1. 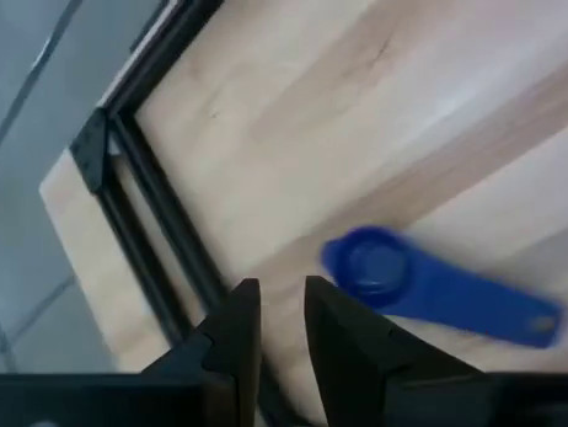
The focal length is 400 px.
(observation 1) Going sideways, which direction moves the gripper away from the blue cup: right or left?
left
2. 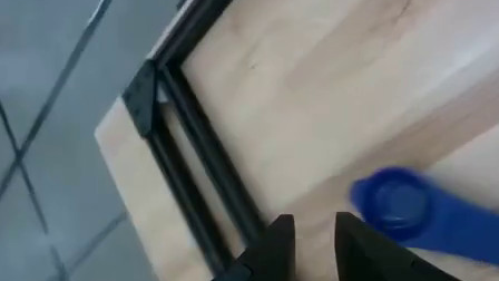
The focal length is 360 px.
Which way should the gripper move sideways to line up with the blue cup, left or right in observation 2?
right
